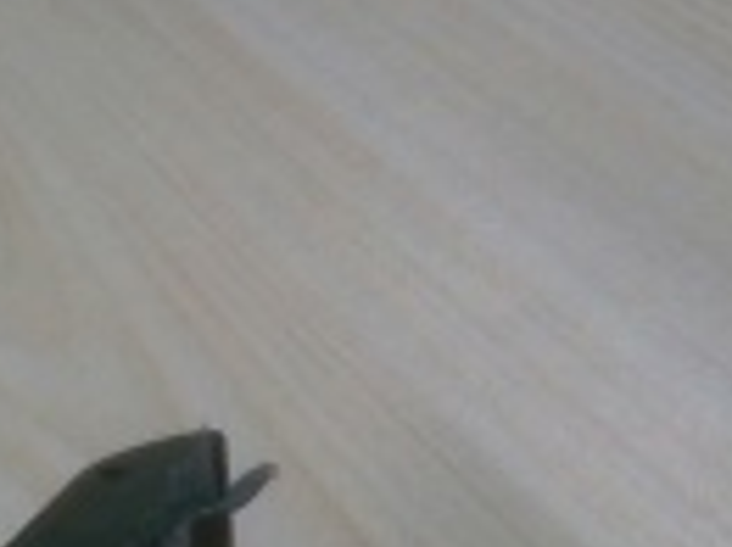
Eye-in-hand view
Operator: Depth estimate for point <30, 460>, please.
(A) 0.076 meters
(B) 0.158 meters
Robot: (B)
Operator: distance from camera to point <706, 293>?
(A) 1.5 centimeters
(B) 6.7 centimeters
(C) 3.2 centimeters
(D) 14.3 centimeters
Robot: (D)
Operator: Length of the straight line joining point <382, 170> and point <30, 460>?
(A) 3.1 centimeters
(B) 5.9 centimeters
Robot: (B)
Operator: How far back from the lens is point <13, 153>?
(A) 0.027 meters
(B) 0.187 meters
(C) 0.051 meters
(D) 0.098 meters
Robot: (B)
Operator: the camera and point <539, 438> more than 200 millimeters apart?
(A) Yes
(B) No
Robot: (B)
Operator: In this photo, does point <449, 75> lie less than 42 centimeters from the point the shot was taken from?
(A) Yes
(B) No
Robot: (A)
